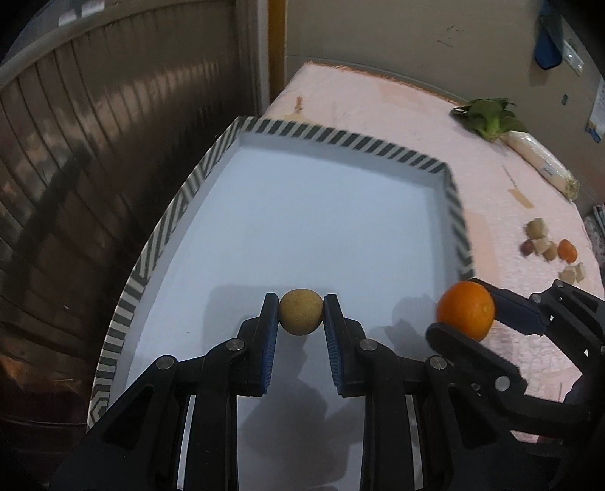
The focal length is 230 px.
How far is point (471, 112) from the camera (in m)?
0.299
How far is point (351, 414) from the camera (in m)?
0.116
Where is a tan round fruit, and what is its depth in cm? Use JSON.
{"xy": [301, 307], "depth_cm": 11.0}
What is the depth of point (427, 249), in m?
0.182
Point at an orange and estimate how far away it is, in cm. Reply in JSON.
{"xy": [467, 307], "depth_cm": 8.6}
